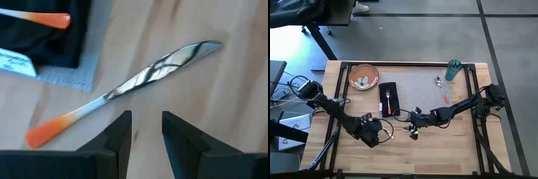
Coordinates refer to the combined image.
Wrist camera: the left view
In the end effector's frame, what displacement reaches the knife near 151,74 in cm?
Answer: Right: 0.9 centimeters / up: 1.4 centimeters / forward: 6.5 centimeters.
